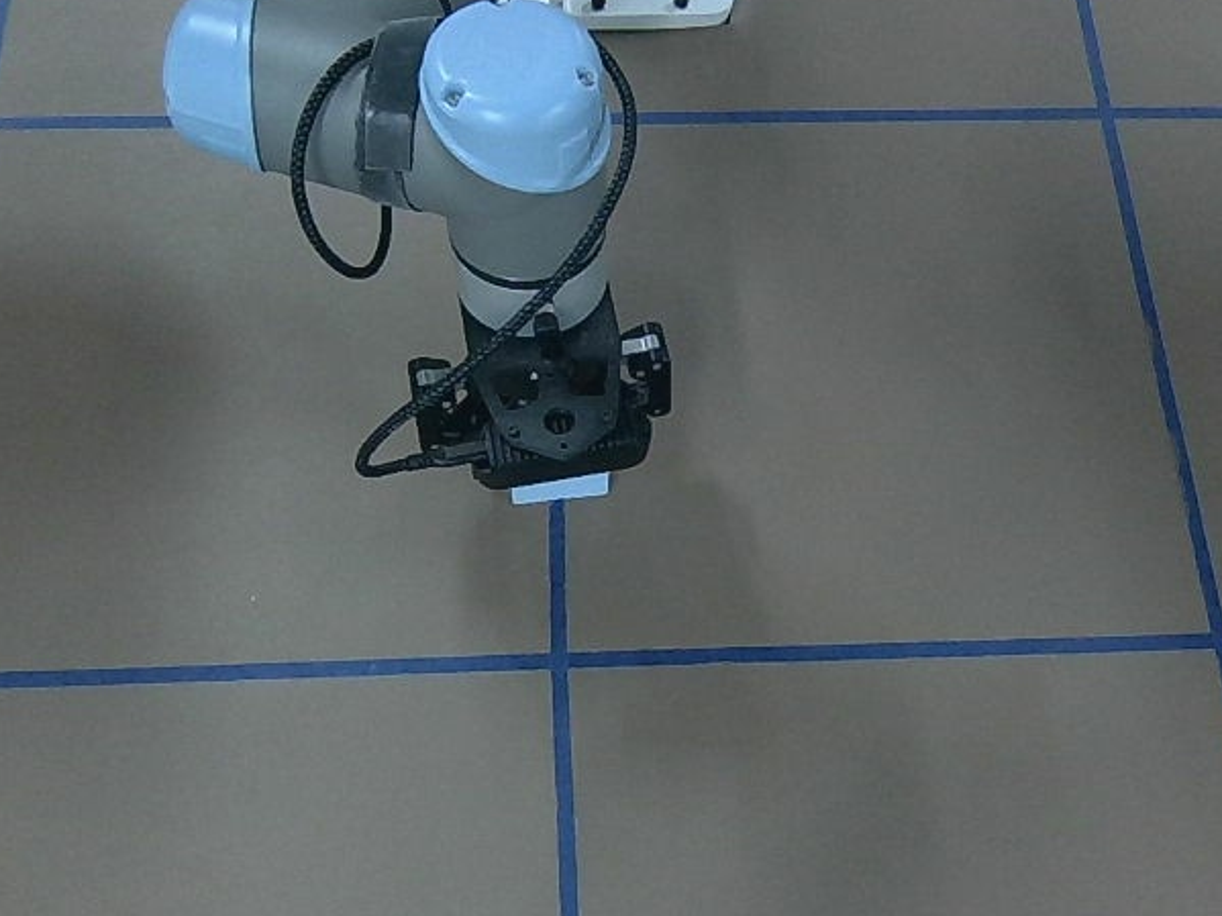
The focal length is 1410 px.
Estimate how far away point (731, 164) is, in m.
0.995
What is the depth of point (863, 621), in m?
0.857
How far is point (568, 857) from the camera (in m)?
0.786
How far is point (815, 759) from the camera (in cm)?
81.4
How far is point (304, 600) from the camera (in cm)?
84.2
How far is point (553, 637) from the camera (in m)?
0.843
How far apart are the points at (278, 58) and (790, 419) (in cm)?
42.1
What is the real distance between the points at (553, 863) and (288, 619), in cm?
21.6
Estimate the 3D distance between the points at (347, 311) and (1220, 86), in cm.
65.7
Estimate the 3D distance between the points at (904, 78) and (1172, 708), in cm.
48.6
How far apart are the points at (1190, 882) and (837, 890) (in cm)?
20.3
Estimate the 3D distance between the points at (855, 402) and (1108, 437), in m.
0.166
